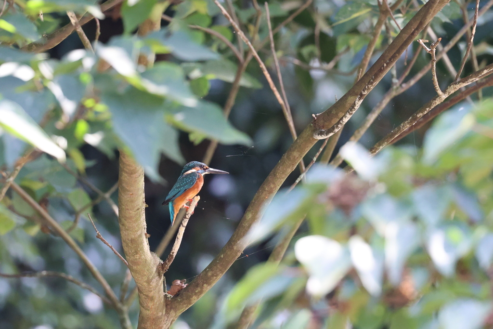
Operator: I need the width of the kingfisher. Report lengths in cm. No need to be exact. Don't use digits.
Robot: Five centimetres.
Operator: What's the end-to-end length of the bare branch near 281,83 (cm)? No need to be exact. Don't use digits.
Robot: Twenty-nine centimetres.
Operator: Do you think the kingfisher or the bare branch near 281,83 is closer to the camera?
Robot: The bare branch.
